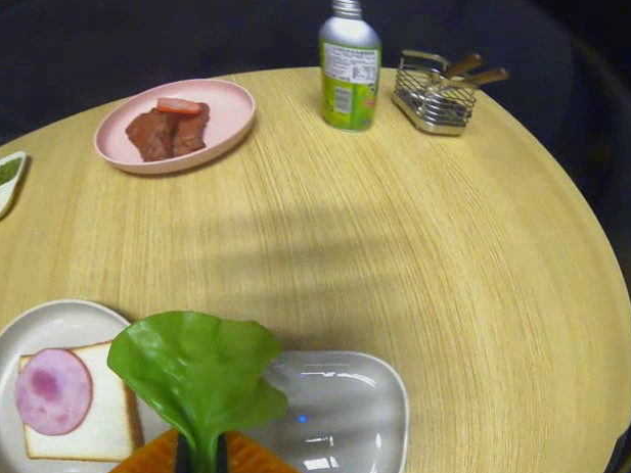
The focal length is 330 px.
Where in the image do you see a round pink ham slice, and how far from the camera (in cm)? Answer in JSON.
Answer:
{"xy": [53, 391], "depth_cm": 16.7}

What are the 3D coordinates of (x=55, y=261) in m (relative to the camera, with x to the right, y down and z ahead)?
(-0.268, 0.019, 0.274)

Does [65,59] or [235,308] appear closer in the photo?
[235,308]

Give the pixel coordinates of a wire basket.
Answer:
[435, 95]

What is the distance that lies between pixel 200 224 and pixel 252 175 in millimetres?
86

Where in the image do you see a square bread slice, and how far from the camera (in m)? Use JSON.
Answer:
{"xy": [97, 427], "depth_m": 0.163}

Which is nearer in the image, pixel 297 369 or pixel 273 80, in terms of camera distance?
pixel 297 369

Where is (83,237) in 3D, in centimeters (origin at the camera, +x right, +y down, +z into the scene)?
(-24.1, -0.8, 29.5)

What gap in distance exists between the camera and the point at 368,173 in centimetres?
35.8

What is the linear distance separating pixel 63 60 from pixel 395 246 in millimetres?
661

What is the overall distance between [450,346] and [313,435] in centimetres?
13.6

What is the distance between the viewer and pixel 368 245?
0.301m

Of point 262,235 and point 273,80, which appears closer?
point 262,235

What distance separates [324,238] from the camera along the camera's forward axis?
304 mm

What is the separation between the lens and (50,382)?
17.0 centimetres

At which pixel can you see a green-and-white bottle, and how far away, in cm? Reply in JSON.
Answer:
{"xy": [349, 69], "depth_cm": 31.7}

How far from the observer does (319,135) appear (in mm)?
397

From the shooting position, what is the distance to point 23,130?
21.13 inches

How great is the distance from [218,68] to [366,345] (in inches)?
22.84

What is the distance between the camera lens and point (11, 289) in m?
0.248

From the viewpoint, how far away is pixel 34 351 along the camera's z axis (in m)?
0.201

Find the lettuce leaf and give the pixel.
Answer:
(194, 366)
